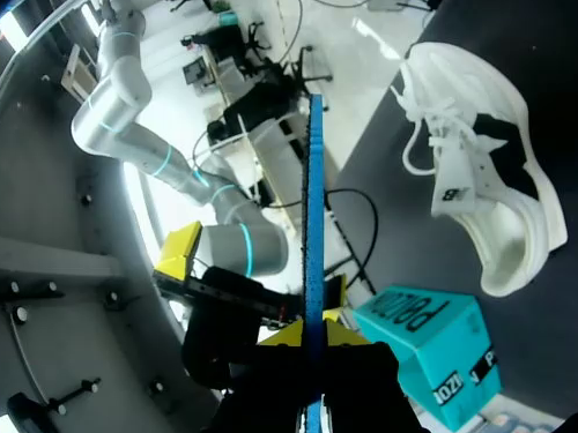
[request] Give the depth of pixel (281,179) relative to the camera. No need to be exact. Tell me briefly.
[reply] 3.4 m, roughly.
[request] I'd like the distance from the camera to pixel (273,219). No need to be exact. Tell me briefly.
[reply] About 3.1 m.
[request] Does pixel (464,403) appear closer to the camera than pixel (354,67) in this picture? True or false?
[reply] true
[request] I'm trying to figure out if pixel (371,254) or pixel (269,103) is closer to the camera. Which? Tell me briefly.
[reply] Going with pixel (371,254).
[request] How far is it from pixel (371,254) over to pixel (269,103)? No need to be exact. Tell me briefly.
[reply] Close to 1.6 m.
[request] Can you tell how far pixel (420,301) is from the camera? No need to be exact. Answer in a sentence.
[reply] Its depth is about 0.5 m.
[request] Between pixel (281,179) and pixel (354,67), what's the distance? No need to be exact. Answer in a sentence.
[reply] That's roughly 2.1 m.
